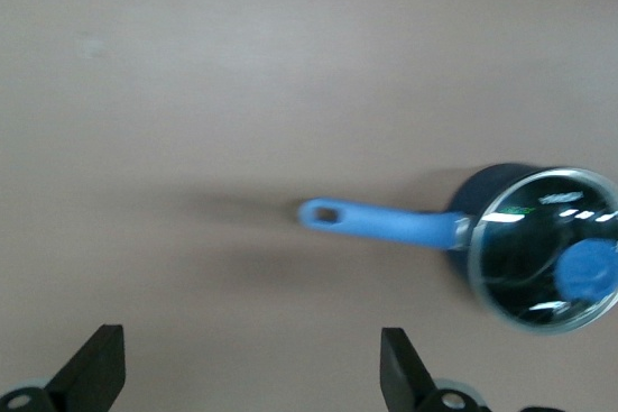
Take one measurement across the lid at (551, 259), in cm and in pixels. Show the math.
Physical size ≈ 16.1 cm
Endpoints: (551, 170), (551, 331)
Size in the image = 331 − 170 = 161 px
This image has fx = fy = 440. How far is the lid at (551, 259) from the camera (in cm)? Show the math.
Depth = focal length × physical size / size in the image = 440 × 16.1 / 161 = 44.0 cm
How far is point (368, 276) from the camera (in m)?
0.510
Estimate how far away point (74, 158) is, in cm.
47.4
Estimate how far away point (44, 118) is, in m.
0.466
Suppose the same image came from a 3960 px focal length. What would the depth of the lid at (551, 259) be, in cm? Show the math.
Depth = focal length × physical size / size in the image = 3960 × 16.1 / 161 = 396.0 cm
